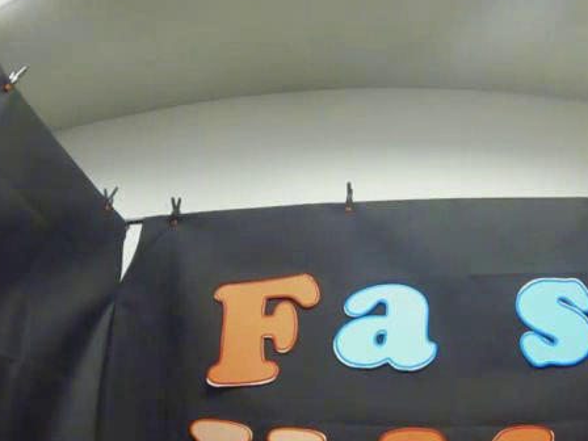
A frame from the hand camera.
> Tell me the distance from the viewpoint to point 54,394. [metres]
0.782
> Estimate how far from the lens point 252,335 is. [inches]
38.3
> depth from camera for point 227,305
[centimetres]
105.2
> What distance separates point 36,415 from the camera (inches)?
27.7
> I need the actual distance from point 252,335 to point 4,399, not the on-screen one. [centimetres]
62.3
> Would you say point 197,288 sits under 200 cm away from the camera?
Yes.
